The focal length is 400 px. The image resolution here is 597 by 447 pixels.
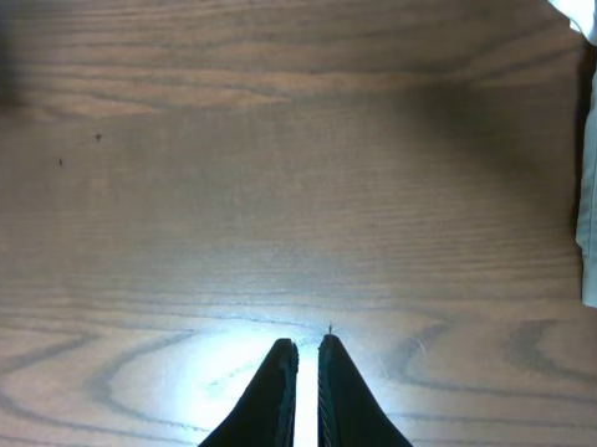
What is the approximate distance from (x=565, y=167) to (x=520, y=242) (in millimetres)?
66

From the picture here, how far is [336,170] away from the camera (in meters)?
0.314

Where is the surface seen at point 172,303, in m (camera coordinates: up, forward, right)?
(-0.064, 0.323, -0.100)

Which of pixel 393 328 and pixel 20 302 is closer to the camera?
pixel 393 328

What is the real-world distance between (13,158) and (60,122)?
51mm

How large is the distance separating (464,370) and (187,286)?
0.730 feet

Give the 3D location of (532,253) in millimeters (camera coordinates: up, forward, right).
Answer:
(-23, 297, 176)

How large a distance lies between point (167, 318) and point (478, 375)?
0.243 m

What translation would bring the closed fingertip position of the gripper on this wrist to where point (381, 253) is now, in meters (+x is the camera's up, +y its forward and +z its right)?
(0.011, 0.213, 0.062)

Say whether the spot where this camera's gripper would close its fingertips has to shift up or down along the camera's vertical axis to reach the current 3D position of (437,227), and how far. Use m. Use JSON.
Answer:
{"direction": "up", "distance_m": 0.031}

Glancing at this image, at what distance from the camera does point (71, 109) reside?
33.9 cm

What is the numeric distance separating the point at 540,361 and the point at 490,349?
37mm

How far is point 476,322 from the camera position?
29.9 centimetres

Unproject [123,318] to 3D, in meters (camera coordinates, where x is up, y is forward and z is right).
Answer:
(-0.077, 0.327, -0.140)

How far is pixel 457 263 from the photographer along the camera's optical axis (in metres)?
0.302

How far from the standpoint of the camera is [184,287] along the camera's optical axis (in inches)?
12.71

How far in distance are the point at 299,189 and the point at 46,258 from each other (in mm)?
217

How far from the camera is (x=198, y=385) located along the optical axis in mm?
319

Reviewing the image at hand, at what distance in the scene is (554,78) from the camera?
300 millimetres

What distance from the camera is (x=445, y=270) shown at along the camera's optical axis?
0.994ft

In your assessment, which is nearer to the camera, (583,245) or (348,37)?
(583,245)

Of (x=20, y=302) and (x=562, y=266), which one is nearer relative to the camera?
(x=562, y=266)

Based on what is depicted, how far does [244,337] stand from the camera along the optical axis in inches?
12.46

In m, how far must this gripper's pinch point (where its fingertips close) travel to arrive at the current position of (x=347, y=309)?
0.220

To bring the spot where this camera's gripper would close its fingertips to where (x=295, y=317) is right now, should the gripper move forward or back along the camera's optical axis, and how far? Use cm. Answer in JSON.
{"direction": "forward", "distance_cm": 21.8}
